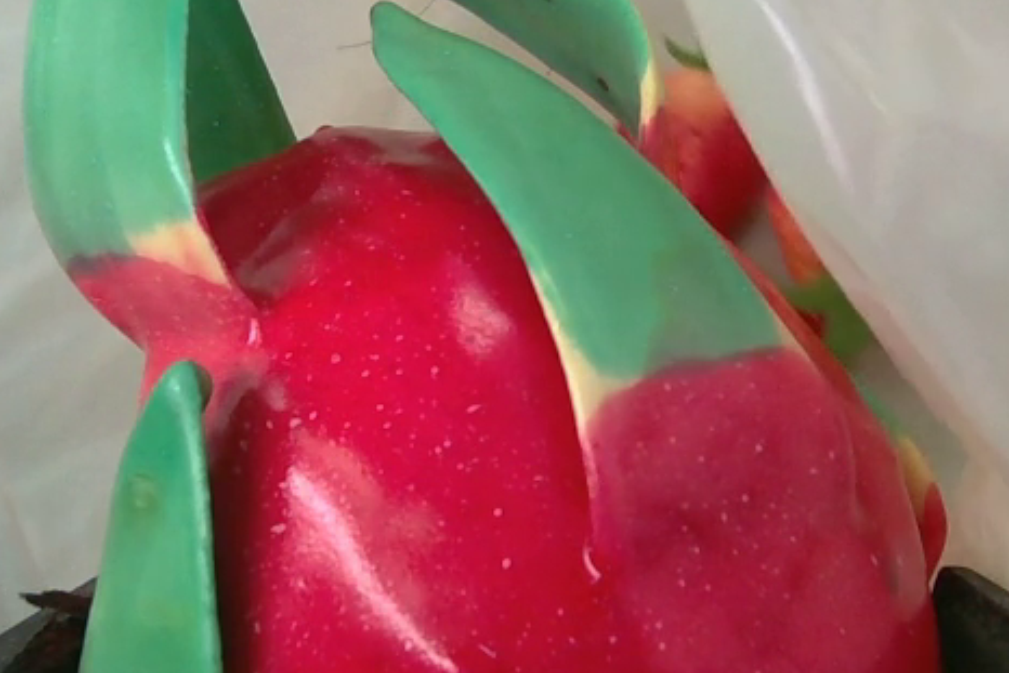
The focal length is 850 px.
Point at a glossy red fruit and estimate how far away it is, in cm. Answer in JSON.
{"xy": [481, 639], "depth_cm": 6.1}
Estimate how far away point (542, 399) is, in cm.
6.6
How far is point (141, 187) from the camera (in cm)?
7.3
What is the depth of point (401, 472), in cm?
6.5
